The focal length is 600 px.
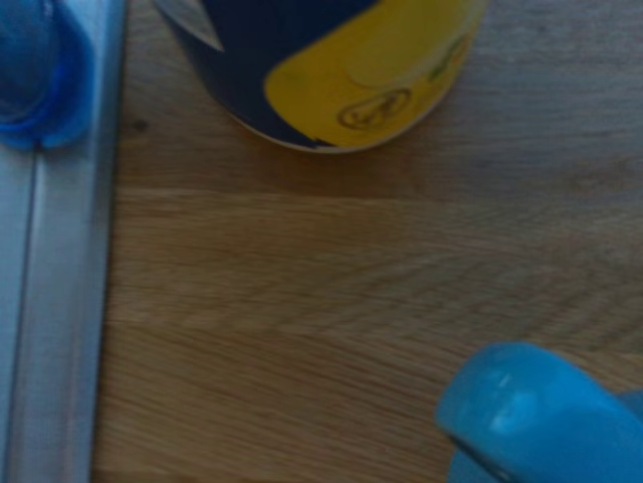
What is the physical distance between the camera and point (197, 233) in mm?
220

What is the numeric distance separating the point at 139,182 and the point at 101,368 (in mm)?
68

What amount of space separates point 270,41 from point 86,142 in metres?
0.113

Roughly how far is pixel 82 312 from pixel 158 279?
0.093ft

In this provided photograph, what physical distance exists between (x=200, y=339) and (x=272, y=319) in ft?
0.088

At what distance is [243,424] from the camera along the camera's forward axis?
21.2 cm

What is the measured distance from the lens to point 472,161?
0.722 feet

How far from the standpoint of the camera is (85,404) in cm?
21.2

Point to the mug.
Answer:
(531, 414)

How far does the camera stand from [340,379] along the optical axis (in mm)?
213

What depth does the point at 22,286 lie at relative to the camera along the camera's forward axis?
21.7 centimetres

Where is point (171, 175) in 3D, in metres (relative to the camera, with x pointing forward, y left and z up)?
(0.222, 0.058, 0.025)

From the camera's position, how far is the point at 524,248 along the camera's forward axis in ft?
0.710

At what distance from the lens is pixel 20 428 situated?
0.694 ft

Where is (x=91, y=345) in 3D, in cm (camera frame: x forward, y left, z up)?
(21.4, 8.4, -3.5)
